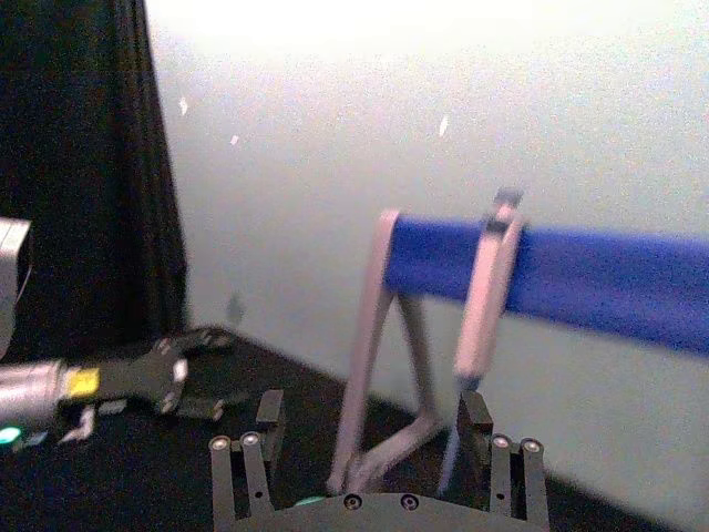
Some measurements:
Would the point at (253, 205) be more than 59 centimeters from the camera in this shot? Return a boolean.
True
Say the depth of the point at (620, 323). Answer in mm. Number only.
277
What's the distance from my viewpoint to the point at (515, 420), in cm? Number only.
48.0
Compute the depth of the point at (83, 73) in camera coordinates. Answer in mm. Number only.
875
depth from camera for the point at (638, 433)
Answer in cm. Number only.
39.6
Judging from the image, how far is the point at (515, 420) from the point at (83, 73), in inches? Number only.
39.3
